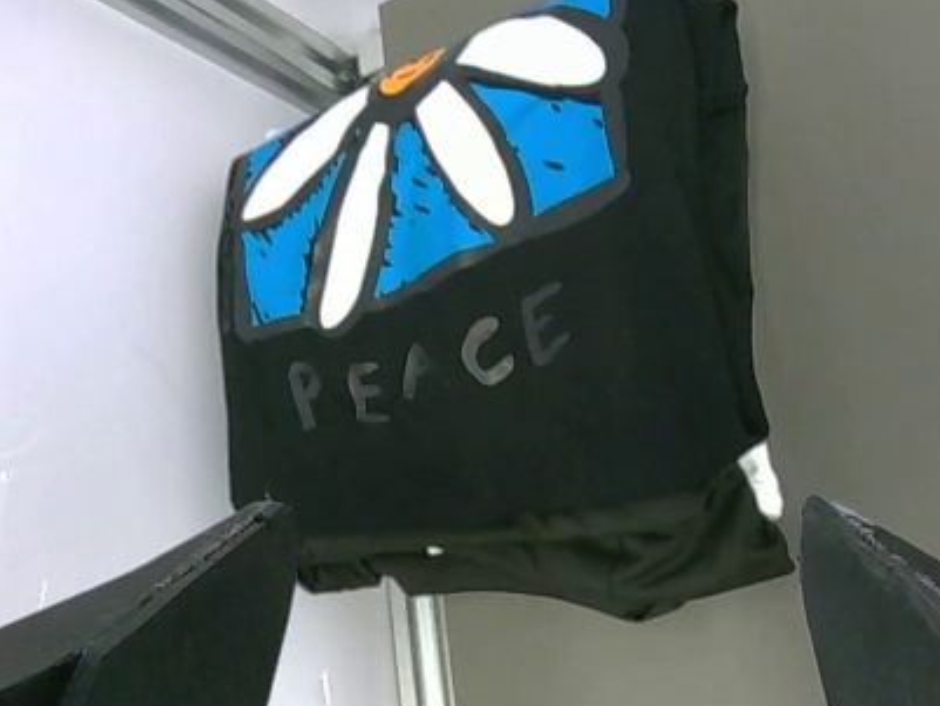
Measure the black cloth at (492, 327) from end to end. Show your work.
Real span ≈ 21.6 cm
Edge pixels: (467, 43), (516, 587)
Span in the image = √((516 - 467)² + (587 - 43)²) = 546 px
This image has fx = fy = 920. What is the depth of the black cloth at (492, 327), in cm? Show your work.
Depth = focal length × real span / span in the image = 920 × 21.6 / 546 = 36.4 cm
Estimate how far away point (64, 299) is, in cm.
36.5
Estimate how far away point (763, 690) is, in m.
0.34
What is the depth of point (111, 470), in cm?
36.8
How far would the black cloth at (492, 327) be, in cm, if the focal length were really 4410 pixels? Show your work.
Depth = focal length × real span / span in the image = 4410 × 21.6 / 546 = 174.5 cm
